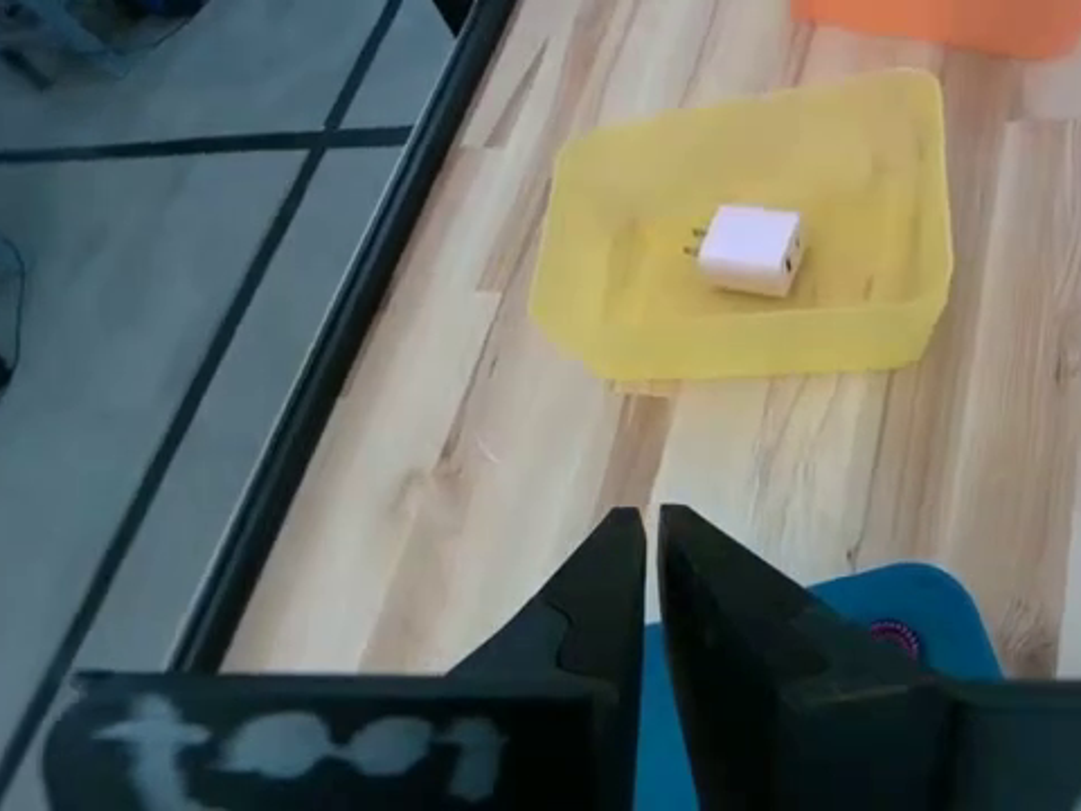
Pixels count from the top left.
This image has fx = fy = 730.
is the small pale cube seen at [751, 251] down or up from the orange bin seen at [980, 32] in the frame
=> down
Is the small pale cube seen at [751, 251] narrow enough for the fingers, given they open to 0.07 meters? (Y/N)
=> Y.
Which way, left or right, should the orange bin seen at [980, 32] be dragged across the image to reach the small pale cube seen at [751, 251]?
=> left
